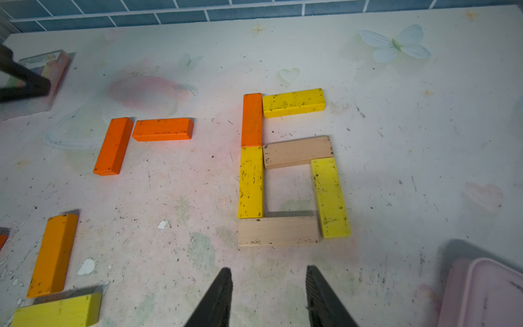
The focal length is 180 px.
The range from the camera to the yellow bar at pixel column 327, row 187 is 0.22 m.
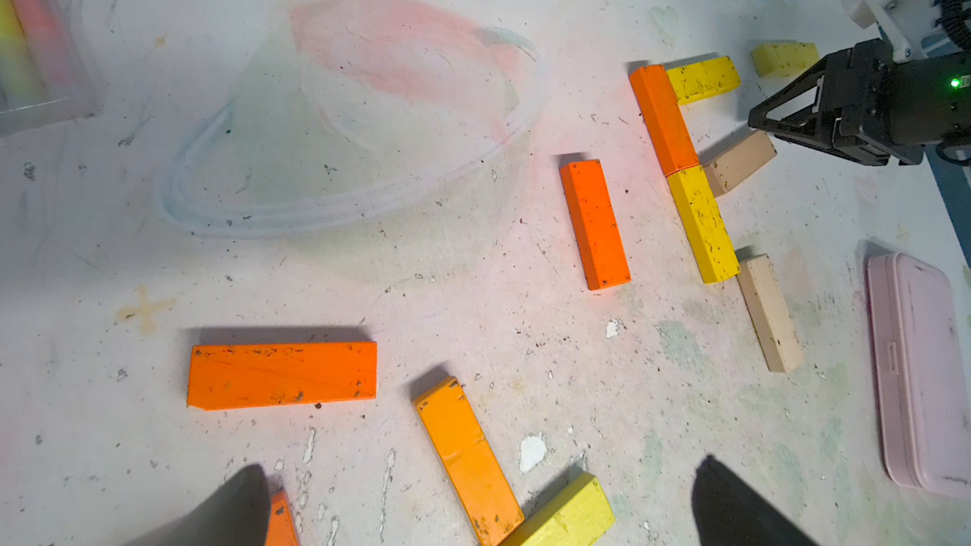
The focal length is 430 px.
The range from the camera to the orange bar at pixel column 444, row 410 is 0.25 m.
